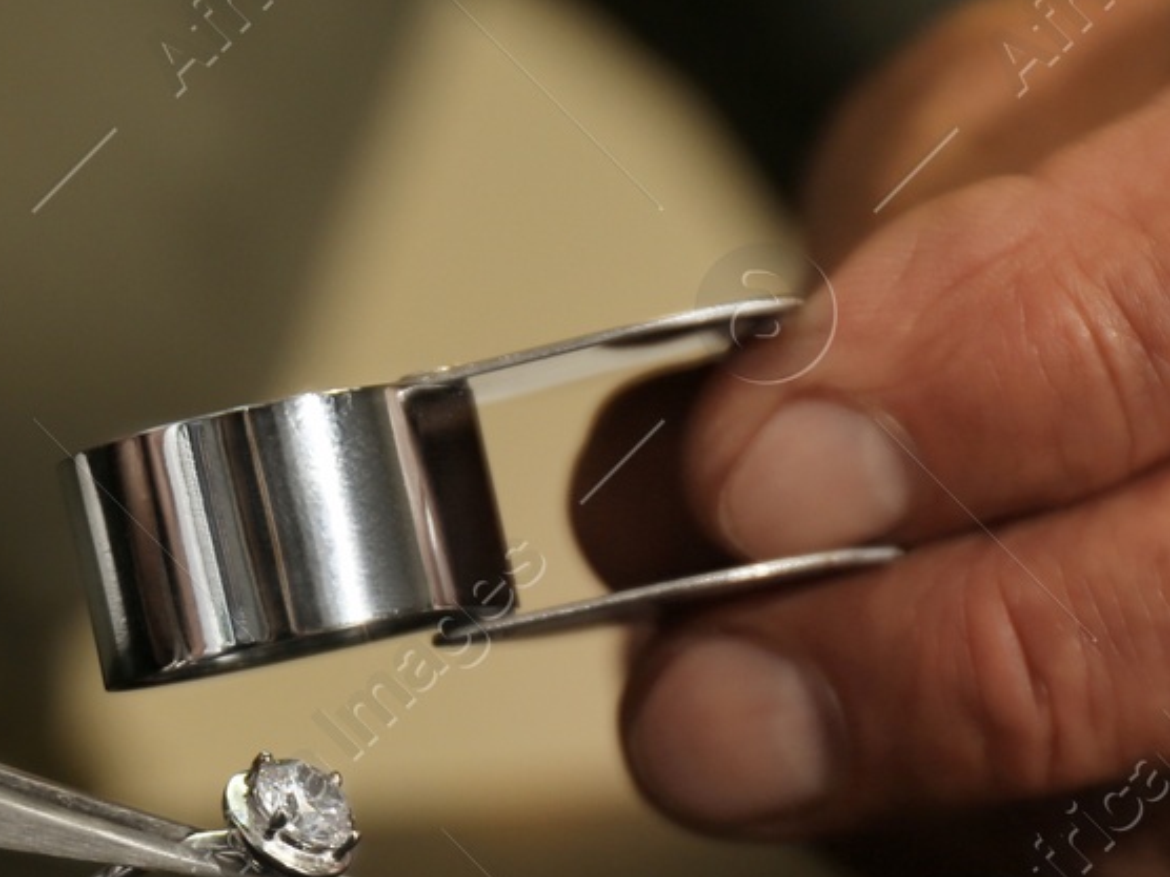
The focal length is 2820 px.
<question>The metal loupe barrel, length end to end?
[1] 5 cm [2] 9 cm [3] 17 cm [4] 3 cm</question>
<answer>4</answer>
